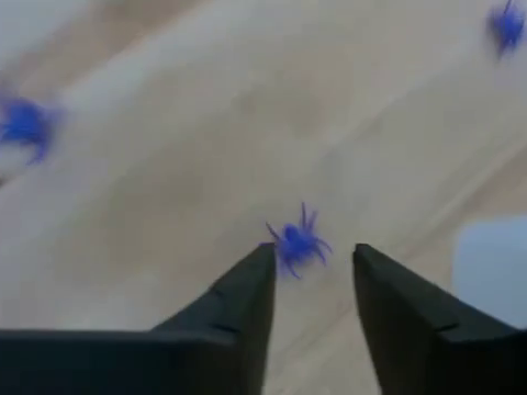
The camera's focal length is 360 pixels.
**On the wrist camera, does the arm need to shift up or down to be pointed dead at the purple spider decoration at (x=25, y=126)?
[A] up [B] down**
[A] up

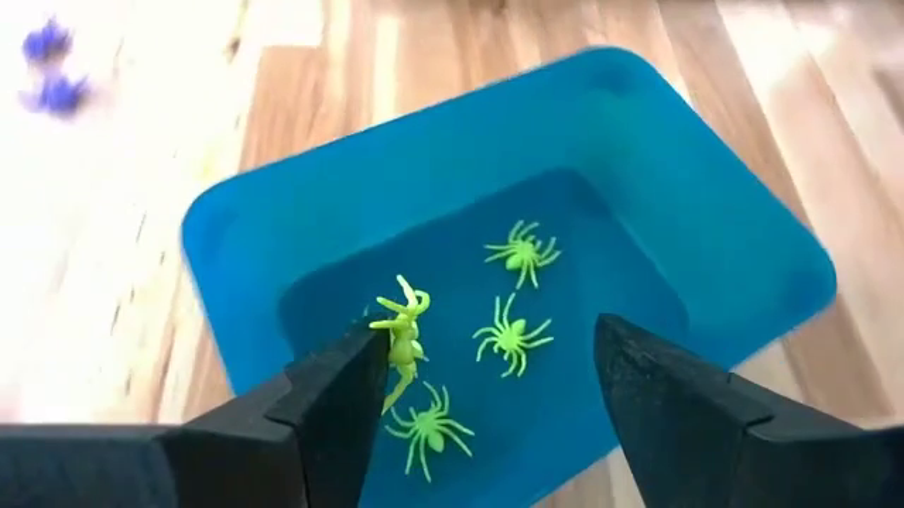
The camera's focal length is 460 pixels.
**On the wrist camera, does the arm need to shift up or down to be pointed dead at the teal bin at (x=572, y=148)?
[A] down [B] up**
[B] up

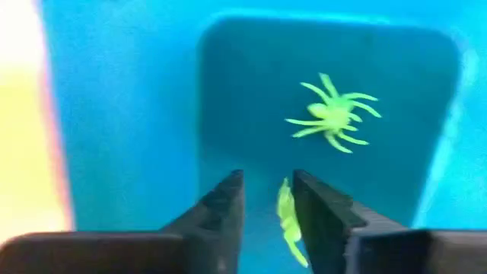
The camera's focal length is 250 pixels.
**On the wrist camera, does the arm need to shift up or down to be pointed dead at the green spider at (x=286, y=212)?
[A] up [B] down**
[B] down

